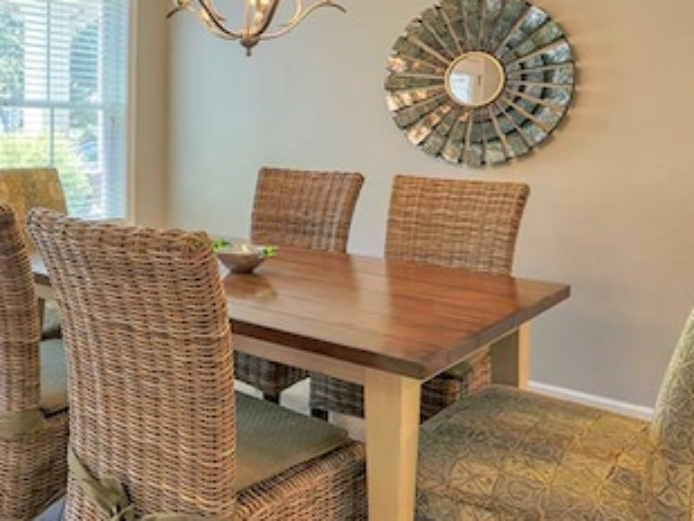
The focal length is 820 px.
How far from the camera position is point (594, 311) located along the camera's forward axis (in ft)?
11.8

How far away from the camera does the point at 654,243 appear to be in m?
3.44

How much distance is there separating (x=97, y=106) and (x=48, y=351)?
2.49 metres

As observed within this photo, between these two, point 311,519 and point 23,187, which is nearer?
point 311,519

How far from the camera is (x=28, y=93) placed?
4147mm

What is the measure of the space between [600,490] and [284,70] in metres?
3.14

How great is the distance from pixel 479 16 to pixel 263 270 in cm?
178

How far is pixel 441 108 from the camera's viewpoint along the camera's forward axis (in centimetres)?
383

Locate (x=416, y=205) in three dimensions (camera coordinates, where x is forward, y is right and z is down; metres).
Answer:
(2.97, 0.23, -0.19)

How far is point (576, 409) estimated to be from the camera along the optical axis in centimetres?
211

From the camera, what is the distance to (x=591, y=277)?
11.8 ft

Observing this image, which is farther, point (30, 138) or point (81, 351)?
point (30, 138)

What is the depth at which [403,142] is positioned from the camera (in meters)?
3.99

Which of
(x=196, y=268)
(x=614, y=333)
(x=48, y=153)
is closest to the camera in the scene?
(x=196, y=268)

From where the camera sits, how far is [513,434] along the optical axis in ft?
6.24

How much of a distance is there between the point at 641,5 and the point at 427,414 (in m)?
1.86

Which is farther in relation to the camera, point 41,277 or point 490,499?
point 41,277

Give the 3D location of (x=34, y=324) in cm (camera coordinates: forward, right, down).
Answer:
(183, -73, 15)

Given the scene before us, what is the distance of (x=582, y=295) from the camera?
362cm

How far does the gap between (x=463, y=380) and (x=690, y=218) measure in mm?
1309

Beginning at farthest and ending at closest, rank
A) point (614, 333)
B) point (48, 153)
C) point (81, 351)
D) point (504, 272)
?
point (48, 153)
point (614, 333)
point (504, 272)
point (81, 351)

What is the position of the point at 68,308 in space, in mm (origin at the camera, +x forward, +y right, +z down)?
(1566, -551, 95)

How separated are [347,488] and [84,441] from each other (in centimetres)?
61
